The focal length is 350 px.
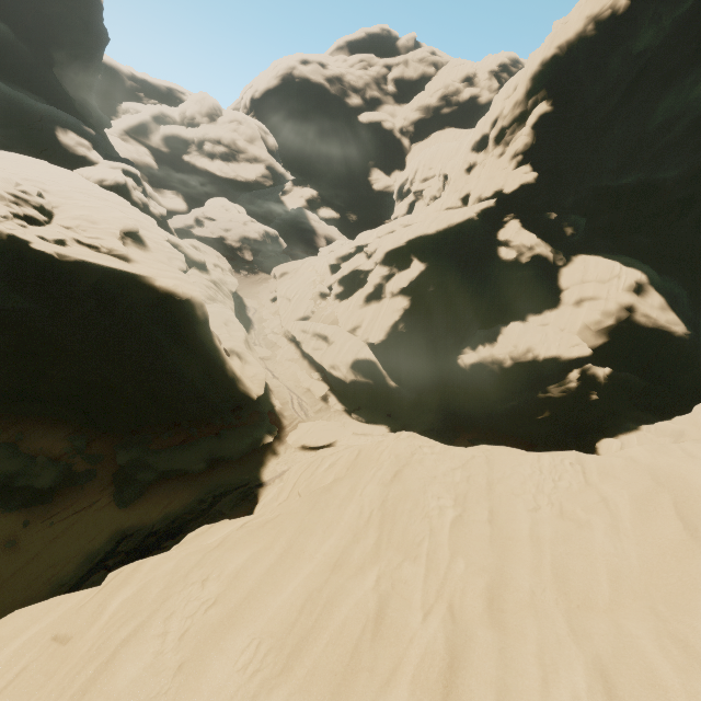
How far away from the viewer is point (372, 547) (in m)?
9.07

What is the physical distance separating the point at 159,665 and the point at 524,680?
6677mm

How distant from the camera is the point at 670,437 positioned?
76.7 ft

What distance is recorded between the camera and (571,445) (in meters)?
30.5

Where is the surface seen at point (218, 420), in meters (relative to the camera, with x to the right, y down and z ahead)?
(-9.11, 4.80, 24.20)

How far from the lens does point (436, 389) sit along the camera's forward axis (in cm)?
3219

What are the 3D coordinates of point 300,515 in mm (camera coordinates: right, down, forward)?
(-1441, 4766, 10133)

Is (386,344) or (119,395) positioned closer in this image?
(119,395)

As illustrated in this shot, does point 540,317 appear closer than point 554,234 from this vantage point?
Yes

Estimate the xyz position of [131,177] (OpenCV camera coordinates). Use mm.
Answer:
(-25717, -20303, 41250)

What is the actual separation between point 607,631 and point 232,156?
8829cm

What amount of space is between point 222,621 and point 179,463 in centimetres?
1512

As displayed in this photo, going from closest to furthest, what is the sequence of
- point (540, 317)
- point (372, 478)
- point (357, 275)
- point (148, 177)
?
point (372, 478) → point (540, 317) → point (357, 275) → point (148, 177)

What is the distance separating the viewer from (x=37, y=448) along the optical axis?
19.0m

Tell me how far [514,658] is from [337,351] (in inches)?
1120

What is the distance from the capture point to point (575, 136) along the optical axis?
32438mm

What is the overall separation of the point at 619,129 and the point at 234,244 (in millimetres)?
48879

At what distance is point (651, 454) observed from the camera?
11156 mm

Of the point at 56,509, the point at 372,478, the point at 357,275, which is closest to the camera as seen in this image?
the point at 372,478

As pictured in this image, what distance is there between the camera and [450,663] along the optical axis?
5977 millimetres

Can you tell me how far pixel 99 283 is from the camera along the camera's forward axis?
18703mm

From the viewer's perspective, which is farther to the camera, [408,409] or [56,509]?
[408,409]

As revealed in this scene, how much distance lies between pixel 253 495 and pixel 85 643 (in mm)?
14012
